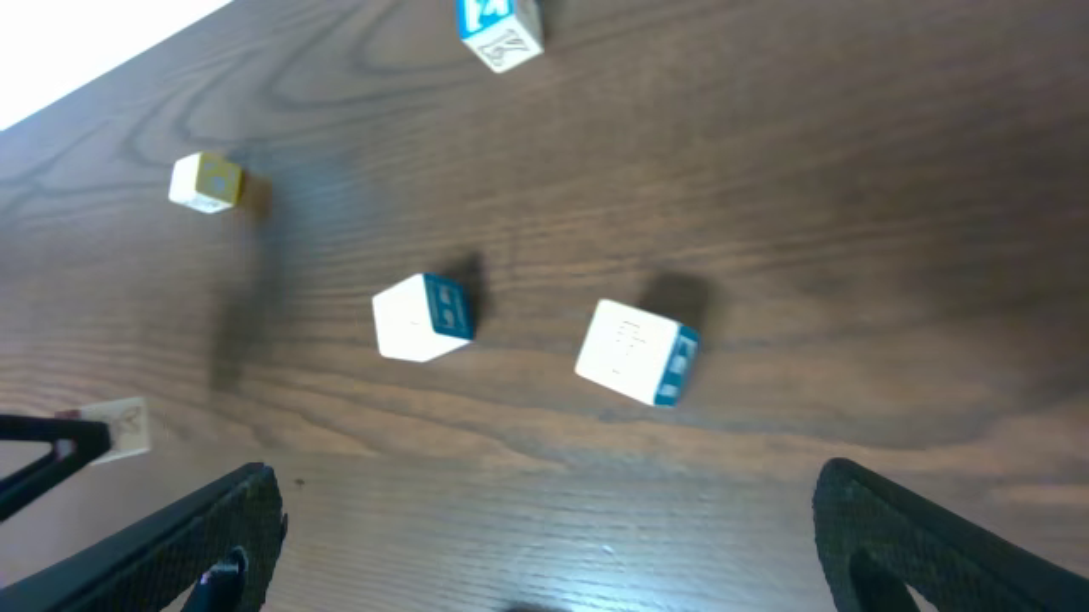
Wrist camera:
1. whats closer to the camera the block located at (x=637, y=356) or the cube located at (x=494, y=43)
the block
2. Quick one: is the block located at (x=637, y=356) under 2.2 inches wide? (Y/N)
Y
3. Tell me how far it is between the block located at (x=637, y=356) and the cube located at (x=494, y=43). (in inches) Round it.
7 inches
